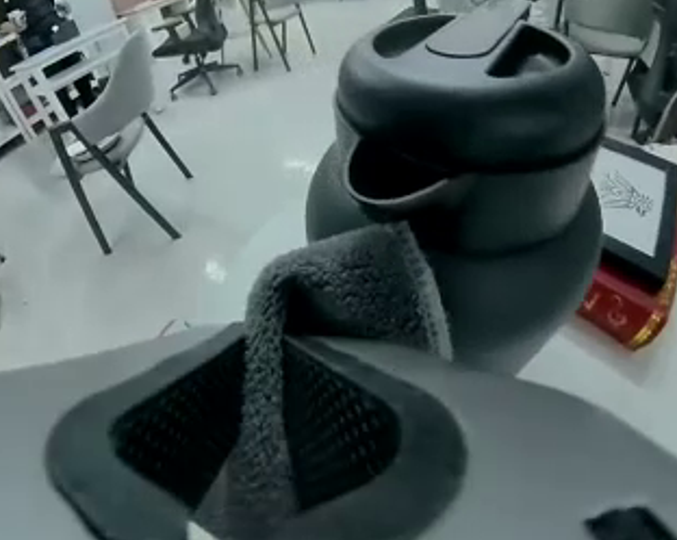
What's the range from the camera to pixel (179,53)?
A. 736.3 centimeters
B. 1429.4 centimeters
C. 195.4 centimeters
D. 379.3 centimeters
C
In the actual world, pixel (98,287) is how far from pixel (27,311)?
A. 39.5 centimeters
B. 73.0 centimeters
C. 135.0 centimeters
A
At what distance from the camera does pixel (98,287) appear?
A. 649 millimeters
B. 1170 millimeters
B
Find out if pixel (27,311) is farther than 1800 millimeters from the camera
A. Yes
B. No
B
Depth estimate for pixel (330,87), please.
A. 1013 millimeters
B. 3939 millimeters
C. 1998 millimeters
C
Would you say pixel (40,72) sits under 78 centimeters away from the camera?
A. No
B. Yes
A
